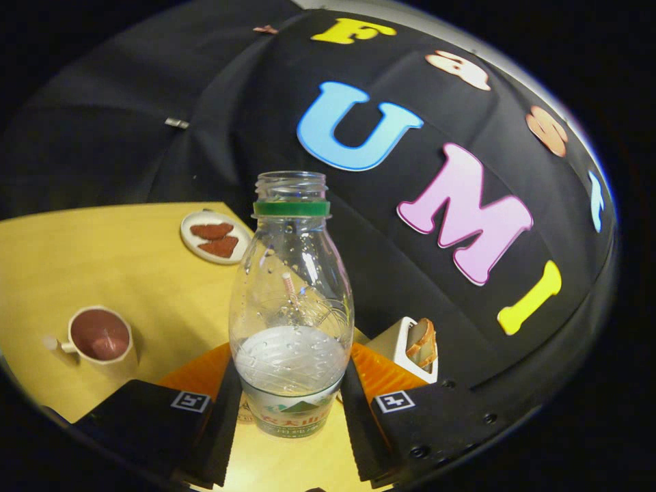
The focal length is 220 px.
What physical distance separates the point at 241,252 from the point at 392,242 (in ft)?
1.32

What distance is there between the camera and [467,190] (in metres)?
0.48

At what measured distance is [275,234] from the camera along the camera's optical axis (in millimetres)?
90

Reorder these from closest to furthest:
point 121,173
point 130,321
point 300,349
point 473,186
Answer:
point 300,349 → point 130,321 → point 473,186 → point 121,173

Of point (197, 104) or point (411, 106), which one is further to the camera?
point (197, 104)

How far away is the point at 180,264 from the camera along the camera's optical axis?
1.425 ft

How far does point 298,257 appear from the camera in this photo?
90 millimetres

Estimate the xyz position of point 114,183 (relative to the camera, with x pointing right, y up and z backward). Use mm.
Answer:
(-900, 336, -595)

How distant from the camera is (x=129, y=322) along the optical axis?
23.6 cm

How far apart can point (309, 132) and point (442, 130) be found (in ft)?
1.27

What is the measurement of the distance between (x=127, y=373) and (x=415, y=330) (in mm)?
482

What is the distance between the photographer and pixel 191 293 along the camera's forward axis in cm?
39.0

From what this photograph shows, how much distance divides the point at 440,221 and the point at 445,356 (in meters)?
0.48

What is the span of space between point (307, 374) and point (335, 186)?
1.857 ft

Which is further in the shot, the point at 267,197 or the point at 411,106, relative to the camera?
the point at 411,106

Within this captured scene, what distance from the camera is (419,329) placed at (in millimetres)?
359

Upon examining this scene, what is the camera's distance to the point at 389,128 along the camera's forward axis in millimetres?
517

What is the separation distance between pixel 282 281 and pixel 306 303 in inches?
0.55

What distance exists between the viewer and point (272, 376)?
83 mm

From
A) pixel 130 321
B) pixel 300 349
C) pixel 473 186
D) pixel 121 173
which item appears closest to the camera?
pixel 300 349

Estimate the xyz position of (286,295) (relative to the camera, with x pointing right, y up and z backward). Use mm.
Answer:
(-16, -23, -87)

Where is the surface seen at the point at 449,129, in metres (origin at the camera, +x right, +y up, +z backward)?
(0.348, 0.365, -0.468)

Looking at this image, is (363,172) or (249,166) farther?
(249,166)
